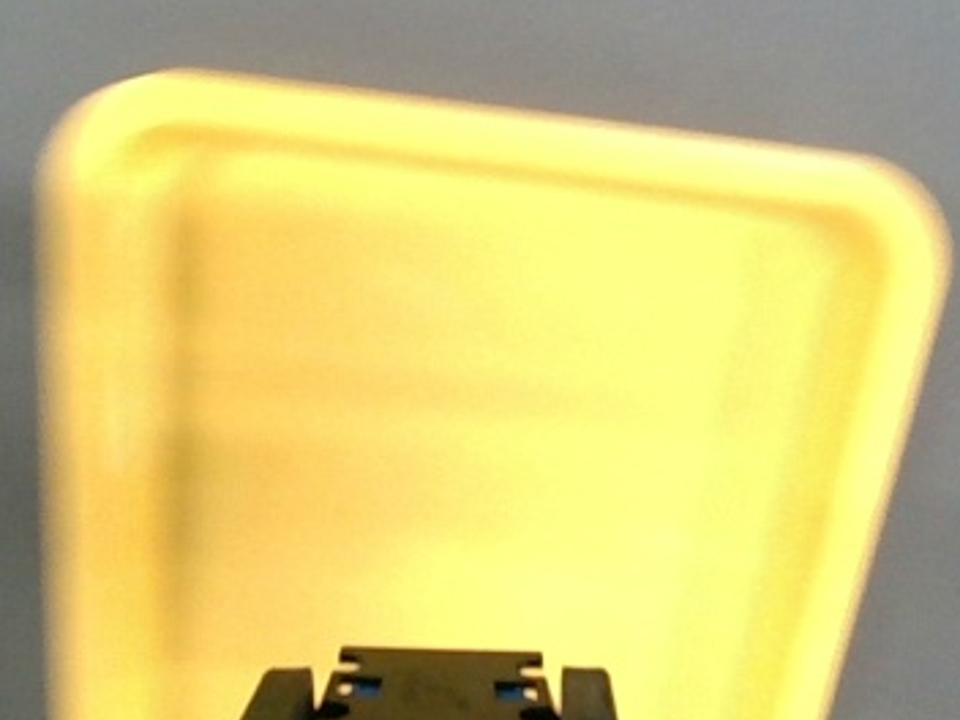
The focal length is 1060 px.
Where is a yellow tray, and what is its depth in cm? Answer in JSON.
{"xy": [410, 369], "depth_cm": 35.3}
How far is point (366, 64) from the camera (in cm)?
32.2
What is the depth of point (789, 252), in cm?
33.8
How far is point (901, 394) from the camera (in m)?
0.327
